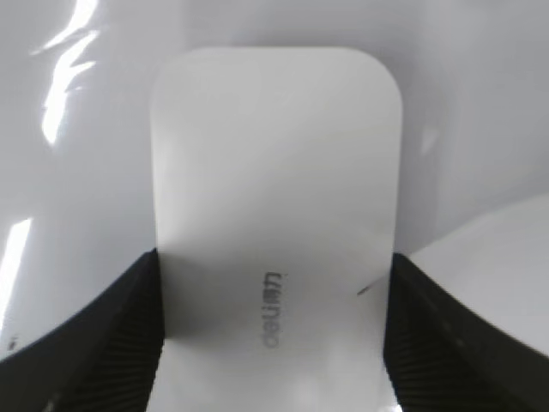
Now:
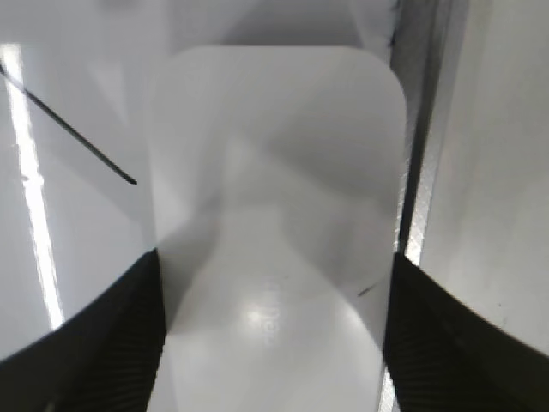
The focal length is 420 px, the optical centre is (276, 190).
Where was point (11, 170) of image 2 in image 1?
out of view
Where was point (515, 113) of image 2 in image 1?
out of view
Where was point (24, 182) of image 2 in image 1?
out of view
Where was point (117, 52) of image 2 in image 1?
out of view
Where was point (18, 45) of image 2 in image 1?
out of view
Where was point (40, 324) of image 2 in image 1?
out of view
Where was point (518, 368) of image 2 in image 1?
on the gripper
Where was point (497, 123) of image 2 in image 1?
out of view
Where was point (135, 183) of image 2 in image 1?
out of view
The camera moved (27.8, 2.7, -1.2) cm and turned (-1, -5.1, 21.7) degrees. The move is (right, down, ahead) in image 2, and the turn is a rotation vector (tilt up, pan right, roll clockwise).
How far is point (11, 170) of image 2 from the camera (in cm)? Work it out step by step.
In image 1: out of view, so can't triangulate
Estimated depth ≈ 13.9 cm
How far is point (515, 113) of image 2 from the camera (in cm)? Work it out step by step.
In image 1: out of view, so can't triangulate
Estimated depth ≈ 12.6 cm
